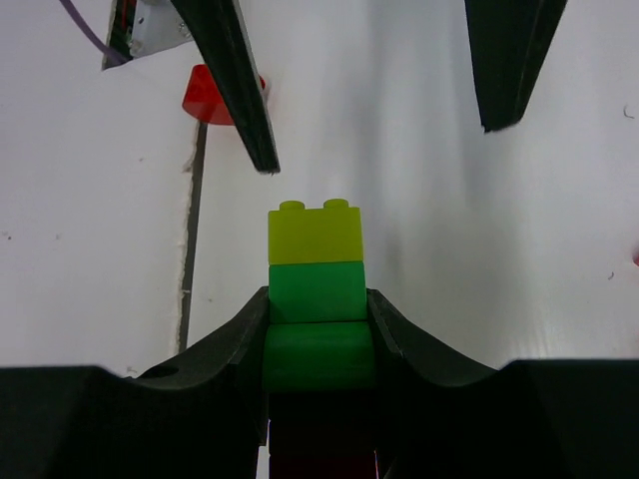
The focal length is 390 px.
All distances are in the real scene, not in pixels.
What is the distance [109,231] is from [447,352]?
1.102ft

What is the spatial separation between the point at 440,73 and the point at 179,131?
0.711 ft

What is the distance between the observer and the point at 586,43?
0.23 meters

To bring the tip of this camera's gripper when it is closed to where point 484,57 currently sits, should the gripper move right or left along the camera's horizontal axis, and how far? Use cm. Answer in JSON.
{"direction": "right", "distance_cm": 4.6}

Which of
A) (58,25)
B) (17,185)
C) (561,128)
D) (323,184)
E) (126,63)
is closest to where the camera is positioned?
(561,128)

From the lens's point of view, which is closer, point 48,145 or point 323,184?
point 323,184

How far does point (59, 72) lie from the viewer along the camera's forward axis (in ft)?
1.39

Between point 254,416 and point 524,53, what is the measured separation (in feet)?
0.36

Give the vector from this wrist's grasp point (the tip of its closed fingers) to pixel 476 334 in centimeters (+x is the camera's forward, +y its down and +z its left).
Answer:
(7.2, 3.0, -8.7)

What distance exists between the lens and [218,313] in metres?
0.29

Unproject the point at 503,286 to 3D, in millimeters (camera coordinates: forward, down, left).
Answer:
(221, 24, -100)

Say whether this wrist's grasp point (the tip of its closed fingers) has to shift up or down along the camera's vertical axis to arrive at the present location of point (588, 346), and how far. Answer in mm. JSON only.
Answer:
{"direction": "down", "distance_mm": 31}

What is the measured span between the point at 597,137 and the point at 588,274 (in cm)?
7.8

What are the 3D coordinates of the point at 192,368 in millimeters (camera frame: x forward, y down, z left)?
(78, 25, 27)

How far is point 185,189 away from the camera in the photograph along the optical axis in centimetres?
32.0

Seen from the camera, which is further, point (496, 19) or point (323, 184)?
point (323, 184)

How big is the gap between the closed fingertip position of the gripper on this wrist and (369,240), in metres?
0.11

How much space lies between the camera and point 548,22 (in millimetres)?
86

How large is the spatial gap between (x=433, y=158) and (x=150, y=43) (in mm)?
299

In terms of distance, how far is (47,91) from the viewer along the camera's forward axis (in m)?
0.42

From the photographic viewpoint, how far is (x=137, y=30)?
14.99 inches

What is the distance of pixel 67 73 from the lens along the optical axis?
416mm

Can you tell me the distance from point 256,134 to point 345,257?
5.3cm

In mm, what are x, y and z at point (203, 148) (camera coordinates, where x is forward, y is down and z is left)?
(328, -80, 103)

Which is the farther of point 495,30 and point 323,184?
point 323,184

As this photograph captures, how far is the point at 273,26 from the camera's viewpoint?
32.6 centimetres

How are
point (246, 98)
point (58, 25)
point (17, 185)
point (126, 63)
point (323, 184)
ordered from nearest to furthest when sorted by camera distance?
1. point (246, 98)
2. point (323, 184)
3. point (126, 63)
4. point (17, 185)
5. point (58, 25)
